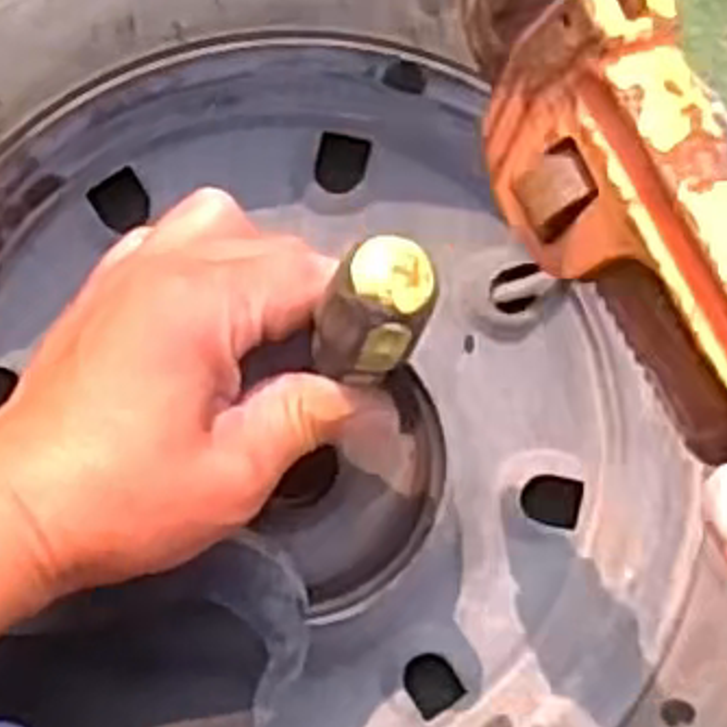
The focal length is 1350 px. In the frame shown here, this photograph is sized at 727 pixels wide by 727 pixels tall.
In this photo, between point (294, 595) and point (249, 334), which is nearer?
point (249, 334)

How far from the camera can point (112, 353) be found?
0.402 meters

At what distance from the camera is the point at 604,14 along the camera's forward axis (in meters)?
0.313

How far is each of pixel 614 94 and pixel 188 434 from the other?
0.524ft

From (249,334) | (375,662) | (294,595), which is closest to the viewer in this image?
(249,334)

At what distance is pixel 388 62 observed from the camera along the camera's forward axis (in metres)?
0.511

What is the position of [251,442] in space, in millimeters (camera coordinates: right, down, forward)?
(-35, 24, 417)

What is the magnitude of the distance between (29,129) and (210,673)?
0.208 metres

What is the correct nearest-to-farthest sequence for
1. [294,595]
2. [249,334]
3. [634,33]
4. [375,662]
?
[634,33] → [249,334] → [294,595] → [375,662]

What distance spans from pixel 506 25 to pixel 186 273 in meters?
0.123

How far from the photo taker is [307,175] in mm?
554

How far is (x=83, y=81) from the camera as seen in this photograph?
480mm

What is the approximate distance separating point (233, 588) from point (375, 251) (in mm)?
163

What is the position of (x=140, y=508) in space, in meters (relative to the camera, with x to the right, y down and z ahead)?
(-0.065, 0.042, 0.394)

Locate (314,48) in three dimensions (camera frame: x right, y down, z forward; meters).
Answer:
(-0.018, -0.119, 0.506)

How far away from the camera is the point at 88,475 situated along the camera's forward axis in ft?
1.278

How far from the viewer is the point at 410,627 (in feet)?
1.930

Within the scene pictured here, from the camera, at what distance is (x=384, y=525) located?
57.5 centimetres

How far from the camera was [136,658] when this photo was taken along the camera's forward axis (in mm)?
494

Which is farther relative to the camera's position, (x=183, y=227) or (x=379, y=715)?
(x=379, y=715)

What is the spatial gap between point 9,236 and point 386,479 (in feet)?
0.609

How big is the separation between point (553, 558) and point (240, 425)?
8.66 inches
